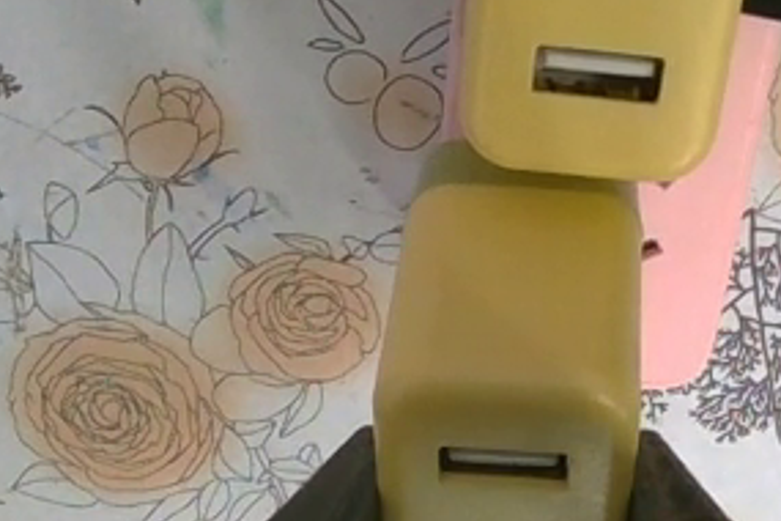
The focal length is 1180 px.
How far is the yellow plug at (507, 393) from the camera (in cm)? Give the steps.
Real size: about 2.5 cm
Opposite edges: (375, 381), (640, 407)
Size in pixels = sqrt((640 - 375)^2 + (407 - 381)^2) = 266 px
Distance = focal length * real size / size in pixels = 1180 * 2.5 / 266 = 11.1 cm
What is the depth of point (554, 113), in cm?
11.6
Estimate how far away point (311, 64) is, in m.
0.188
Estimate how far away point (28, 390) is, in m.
0.216
